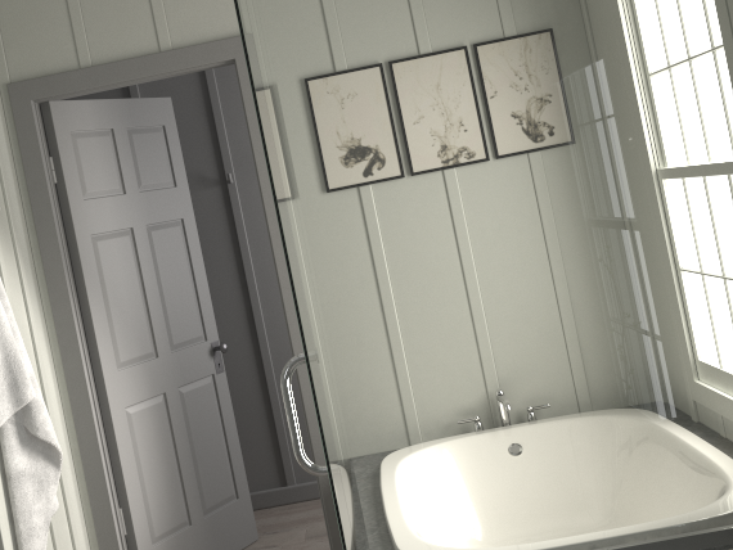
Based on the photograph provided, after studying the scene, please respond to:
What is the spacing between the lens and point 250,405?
587cm

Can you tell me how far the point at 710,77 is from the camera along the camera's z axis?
1645 millimetres

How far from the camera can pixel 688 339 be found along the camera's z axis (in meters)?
1.67

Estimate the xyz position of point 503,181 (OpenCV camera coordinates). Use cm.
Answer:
(20, -13, 165)

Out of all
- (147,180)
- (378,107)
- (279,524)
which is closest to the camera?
(378,107)

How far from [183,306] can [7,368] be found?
4.99 ft

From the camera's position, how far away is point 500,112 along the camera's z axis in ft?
5.38

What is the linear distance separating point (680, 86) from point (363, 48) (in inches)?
17.8

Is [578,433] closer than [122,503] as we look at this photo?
Yes

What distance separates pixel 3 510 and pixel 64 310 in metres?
1.10

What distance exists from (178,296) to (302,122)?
3.52 meters

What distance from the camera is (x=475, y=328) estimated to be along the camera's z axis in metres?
1.66

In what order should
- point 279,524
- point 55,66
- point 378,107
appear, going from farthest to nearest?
point 279,524
point 55,66
point 378,107

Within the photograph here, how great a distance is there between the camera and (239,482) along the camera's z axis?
5.27 metres

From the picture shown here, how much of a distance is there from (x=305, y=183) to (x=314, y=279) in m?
0.14

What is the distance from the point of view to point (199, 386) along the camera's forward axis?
16.8 ft

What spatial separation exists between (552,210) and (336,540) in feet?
10.4

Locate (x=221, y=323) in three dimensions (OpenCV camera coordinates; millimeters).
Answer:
(-747, 249, 5842)

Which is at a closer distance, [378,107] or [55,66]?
[378,107]

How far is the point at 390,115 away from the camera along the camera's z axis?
1634 millimetres

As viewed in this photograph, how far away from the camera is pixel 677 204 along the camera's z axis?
165 cm

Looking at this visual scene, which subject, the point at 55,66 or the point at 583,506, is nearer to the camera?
the point at 583,506

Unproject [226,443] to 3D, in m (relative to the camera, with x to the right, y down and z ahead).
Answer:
(-0.64, 0.77, 5.23)
